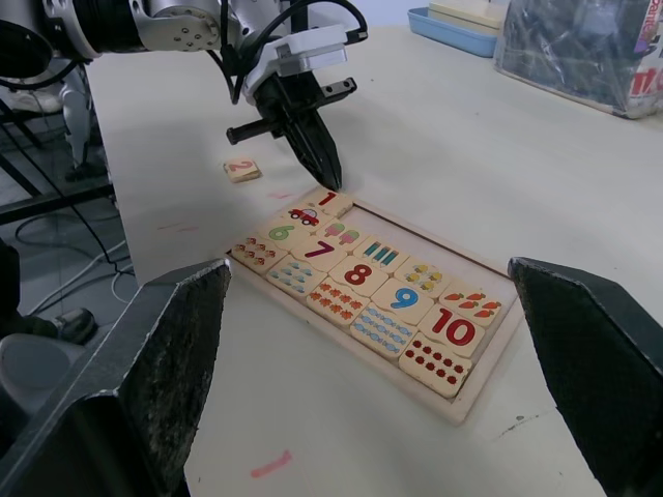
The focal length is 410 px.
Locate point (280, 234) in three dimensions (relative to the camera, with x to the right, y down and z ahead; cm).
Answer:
(-3.8, -0.8, 31.3)

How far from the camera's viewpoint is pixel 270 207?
346 millimetres

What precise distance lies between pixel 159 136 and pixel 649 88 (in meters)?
0.581

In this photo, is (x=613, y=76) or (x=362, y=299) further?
(x=613, y=76)

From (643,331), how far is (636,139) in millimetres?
530

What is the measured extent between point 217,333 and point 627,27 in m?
0.597

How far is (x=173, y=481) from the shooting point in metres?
0.068

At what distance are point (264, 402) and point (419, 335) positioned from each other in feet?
0.320

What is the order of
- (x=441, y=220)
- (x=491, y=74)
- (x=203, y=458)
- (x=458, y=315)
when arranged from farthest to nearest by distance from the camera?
(x=491, y=74), (x=441, y=220), (x=458, y=315), (x=203, y=458)

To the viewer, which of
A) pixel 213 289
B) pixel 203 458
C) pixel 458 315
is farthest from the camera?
pixel 458 315

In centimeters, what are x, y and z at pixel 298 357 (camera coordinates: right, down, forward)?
(-1.7, 6.6, 23.2)

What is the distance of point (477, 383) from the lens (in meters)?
0.220

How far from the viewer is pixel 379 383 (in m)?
0.220

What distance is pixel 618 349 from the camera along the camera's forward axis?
6.3 cm

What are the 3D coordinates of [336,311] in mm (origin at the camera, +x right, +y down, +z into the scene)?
(5, 42, 255)

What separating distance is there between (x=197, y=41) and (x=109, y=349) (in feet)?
1.180

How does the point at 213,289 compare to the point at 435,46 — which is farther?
the point at 435,46

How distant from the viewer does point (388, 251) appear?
0.299 metres

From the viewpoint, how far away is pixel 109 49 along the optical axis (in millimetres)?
345

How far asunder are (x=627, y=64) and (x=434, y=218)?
0.362 metres

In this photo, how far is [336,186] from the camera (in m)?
0.361

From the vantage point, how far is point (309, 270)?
0.282 meters
